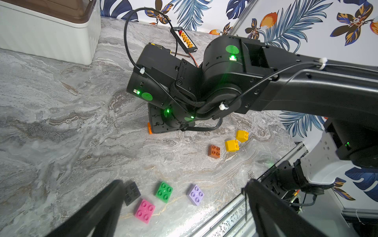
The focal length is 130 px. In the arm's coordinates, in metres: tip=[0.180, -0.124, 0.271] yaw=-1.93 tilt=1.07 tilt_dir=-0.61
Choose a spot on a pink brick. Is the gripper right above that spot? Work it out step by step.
Pink brick: pixel (144, 211)
Spot straight below the gripper: (140, 195)
Error right in the picture ≈ 0.014 m
Error up in the picture ≈ -0.027 m
Picture right, in the arm's axes = (cos(yaw), sin(yaw)) = (cos(-1.93), sin(-1.93)) = (-0.352, -0.936)
Picture up, in the arm's axes = (-sin(yaw), cos(yaw)) = (0.936, -0.352)
Move = error right × picture right + error up × picture up = 0.014 × (-0.352, -0.936) + (-0.027) × (0.936, -0.352) = (-0.030, -0.004) m
Target = tip + move = (0.180, -0.124) + (-0.030, -0.004) = (0.150, -0.128) m
Length of the move = √((-0.030)² + (-0.004)²) = 0.030 m
Lined up (within 0.02 m)? 0.030 ≥ 0.02, so no
